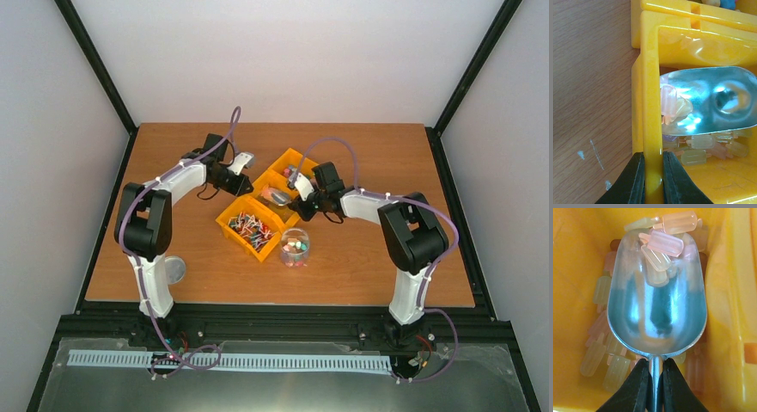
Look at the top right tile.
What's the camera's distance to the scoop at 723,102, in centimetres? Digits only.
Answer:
15.0
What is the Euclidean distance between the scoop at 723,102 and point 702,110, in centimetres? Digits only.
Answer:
2.1
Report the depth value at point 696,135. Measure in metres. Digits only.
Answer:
0.164
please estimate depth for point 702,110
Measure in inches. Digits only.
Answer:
5.7
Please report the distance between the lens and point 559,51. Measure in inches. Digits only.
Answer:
5.8
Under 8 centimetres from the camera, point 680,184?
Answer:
yes
